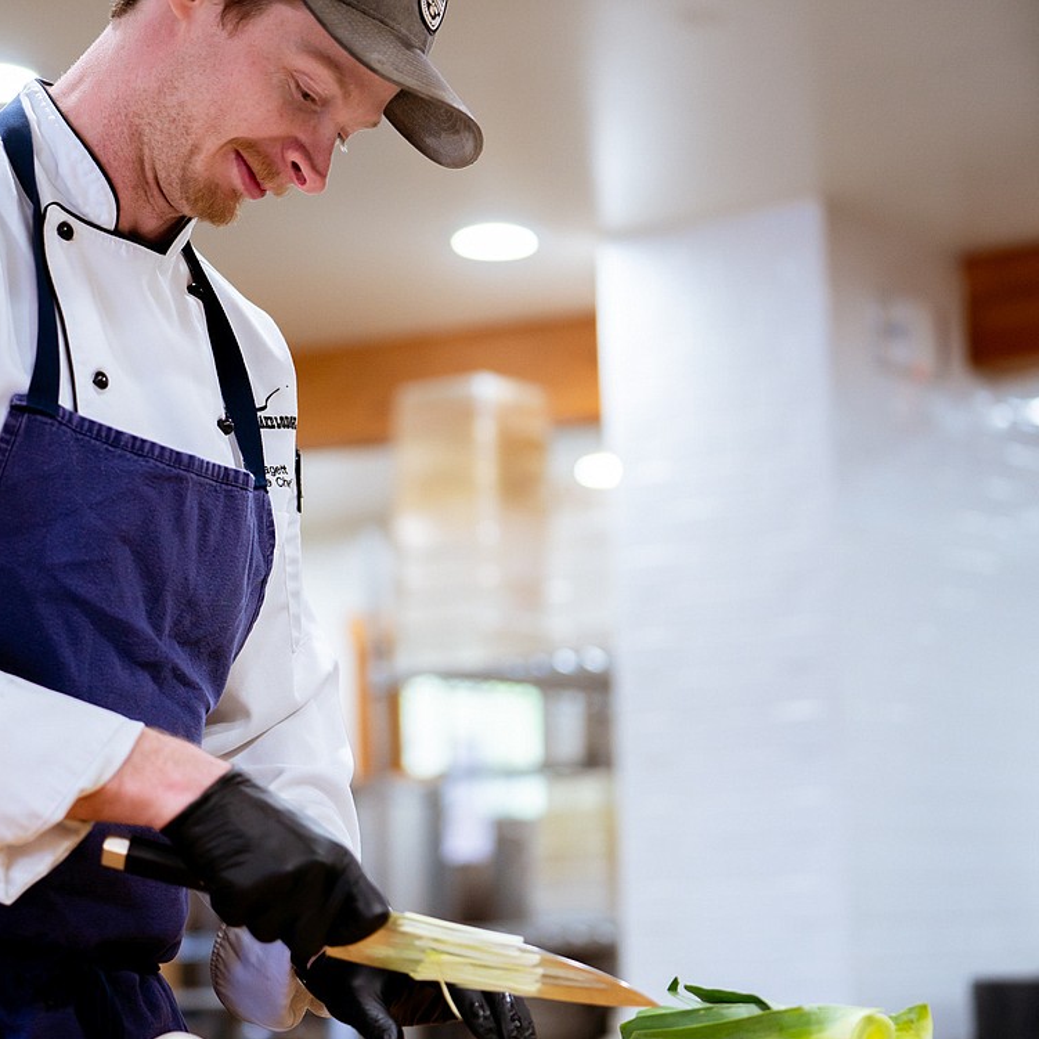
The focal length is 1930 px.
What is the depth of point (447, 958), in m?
1.42
